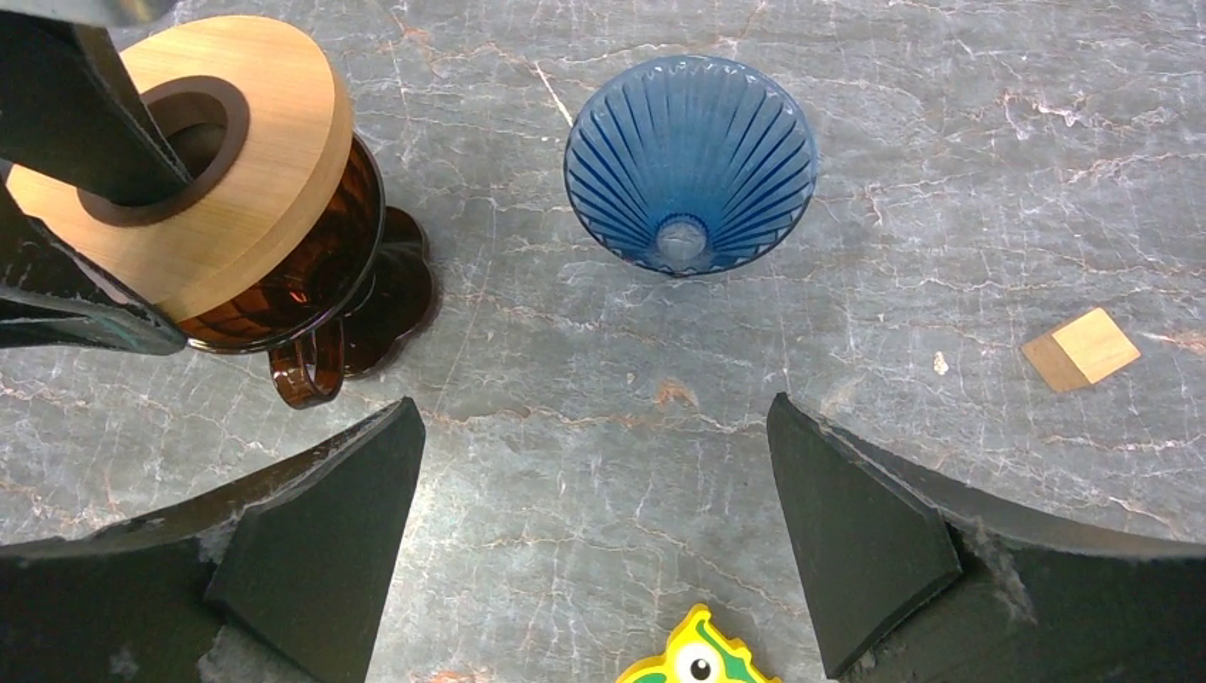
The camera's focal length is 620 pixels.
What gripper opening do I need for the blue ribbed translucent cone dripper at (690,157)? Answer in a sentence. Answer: The true width of the blue ribbed translucent cone dripper at (690,157) is 95 millimeters.
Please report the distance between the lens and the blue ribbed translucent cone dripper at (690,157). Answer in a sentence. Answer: From where the picture was taken, the blue ribbed translucent cone dripper at (690,157) is about 276 millimeters away.
